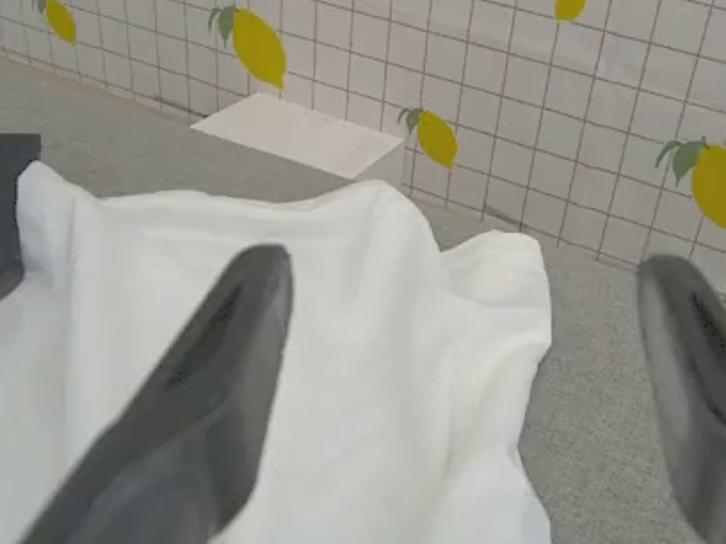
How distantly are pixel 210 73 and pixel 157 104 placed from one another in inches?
4.20

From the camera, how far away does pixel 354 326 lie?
14.67 inches

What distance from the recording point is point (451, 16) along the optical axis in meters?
0.961

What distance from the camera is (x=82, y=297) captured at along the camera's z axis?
339 mm

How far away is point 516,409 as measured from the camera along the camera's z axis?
32.9cm

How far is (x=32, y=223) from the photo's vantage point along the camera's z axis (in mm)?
378

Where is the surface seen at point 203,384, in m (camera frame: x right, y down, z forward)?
(-0.016, 0.011, 0.090)

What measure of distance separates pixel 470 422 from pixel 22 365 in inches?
6.28

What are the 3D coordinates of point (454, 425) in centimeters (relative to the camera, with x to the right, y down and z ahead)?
(3.4, 5.6, 32.7)

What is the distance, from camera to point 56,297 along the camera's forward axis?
34.9 centimetres

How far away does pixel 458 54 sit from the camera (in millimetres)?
978

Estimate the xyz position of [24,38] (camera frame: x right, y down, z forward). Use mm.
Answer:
(-510, -353, 1326)

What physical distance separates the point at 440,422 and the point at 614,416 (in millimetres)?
74

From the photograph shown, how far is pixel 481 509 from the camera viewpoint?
279 millimetres

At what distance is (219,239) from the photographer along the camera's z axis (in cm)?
40.3
